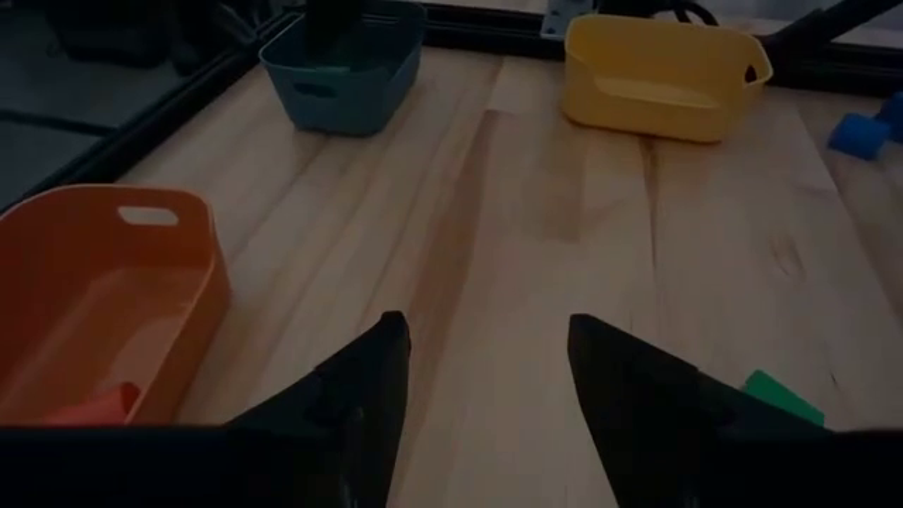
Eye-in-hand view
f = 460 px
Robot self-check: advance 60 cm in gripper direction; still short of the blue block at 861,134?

Nope.

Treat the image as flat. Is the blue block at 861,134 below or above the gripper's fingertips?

Above.

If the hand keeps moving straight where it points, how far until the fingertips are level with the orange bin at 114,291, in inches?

5.4 in.

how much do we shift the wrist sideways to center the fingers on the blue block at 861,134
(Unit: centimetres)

31.1 cm to the right.

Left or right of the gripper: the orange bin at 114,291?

Left.

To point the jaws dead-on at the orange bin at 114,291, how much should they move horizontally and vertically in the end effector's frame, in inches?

8.0 in to the left / 1.9 in down.

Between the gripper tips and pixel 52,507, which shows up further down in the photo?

Pixel 52,507.

